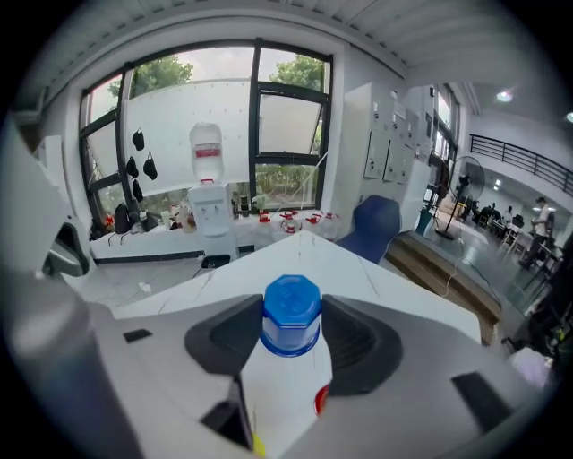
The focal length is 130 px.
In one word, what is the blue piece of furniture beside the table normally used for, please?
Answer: Sitting
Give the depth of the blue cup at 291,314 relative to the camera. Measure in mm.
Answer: 91
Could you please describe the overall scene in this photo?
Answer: A gripper is in the foreground above a white table, in a bright indoor space seen through a wide fisheye lens. Large dark-framed windows line the wall behind, with a water dispenser and various containers near the sill. On the right, the room opens into a larger area with a standing fan, people and a railing above.
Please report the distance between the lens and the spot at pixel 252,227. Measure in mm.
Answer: 1488
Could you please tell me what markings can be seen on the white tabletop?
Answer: Thin dark lines
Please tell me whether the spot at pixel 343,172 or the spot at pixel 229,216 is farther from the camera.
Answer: spot at pixel 343,172
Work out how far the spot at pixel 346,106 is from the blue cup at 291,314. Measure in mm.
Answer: 1804
